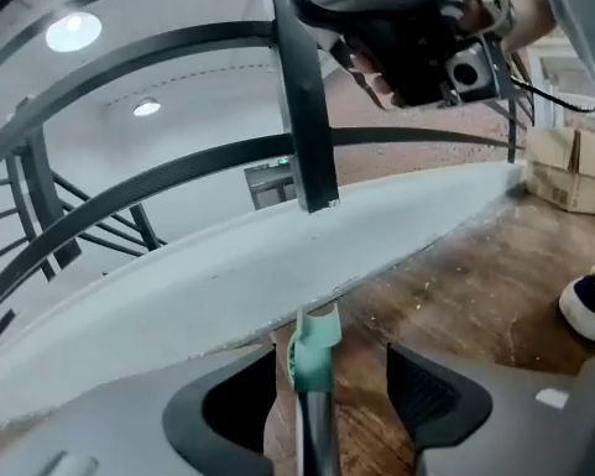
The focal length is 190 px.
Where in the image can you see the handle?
(318,464)

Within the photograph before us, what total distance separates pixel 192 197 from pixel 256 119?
256.3cm

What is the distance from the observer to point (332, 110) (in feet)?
14.499

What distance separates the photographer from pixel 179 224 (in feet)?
14.997

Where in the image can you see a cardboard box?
[573, 174]

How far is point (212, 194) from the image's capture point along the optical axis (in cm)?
474.4

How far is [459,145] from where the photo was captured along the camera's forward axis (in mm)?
1982

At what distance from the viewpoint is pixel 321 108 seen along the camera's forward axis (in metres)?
0.252

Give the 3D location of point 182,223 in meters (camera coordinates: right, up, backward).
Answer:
(-2.971, 0.431, -4.592)

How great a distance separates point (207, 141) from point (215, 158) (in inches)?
200.83

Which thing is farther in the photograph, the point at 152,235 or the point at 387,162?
the point at 387,162

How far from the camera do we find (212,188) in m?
4.696

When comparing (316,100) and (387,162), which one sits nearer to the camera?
(316,100)

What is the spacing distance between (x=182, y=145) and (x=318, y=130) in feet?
16.872

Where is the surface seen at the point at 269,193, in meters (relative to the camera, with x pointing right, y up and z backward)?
(-0.849, 1.320, -5.562)

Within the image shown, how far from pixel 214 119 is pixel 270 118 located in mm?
1427

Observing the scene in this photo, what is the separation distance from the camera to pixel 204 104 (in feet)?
12.911

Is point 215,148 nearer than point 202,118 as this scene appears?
Yes

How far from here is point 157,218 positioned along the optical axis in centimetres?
425.8
